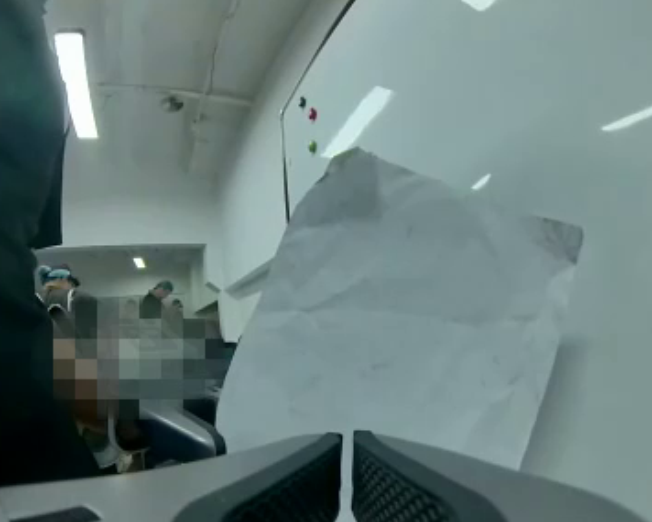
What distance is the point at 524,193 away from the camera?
0.233 meters

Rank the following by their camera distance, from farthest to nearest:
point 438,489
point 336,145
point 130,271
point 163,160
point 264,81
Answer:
point 130,271, point 163,160, point 264,81, point 336,145, point 438,489

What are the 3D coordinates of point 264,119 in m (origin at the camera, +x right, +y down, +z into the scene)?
(-0.505, -1.147, 2.169)

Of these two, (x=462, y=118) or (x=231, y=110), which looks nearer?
(x=462, y=118)

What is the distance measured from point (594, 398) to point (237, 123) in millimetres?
3177

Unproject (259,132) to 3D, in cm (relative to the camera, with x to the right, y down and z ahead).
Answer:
(-56.8, -108.4, 227.0)

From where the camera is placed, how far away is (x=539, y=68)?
20.5 centimetres

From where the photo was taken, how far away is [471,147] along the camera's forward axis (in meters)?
0.287

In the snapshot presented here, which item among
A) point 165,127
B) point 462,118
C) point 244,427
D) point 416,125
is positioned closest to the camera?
point 244,427

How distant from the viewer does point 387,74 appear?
413 millimetres

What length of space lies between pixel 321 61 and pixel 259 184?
5.634ft

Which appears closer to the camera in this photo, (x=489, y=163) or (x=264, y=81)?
(x=489, y=163)

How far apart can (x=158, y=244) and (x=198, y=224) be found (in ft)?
1.868

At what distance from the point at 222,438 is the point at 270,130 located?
2.224 meters

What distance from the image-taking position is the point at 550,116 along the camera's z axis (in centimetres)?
20.3

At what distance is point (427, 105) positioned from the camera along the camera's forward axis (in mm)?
342

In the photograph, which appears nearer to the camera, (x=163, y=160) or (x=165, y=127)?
(x=165, y=127)

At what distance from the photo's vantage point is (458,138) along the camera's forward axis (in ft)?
0.990

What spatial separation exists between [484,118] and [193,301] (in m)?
4.992

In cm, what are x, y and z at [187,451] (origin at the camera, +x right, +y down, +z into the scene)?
(-10.2, 13.1, 16.0)

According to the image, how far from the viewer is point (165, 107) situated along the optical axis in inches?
80.95

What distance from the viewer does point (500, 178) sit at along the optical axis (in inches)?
10.08

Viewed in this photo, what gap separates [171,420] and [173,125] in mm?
3309
